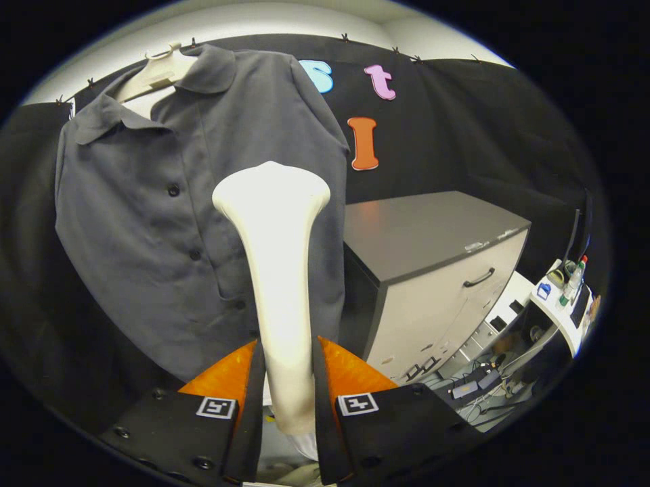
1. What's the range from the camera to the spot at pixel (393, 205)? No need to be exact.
The camera is 0.55m from the spot at pixel (393, 205).
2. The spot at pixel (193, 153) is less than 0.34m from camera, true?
Yes
